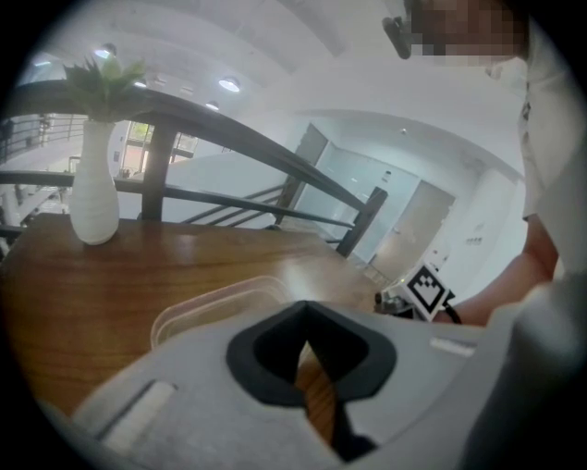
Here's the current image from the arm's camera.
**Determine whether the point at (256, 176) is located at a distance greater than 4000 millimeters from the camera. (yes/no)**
No

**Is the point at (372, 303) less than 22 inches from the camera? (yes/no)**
Yes

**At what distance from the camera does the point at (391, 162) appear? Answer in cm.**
286.7 centimeters

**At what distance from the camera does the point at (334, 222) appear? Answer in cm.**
107.7 centimeters

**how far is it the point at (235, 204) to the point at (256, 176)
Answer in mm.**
1758 millimeters

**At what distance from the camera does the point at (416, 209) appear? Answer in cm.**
263.6 centimeters

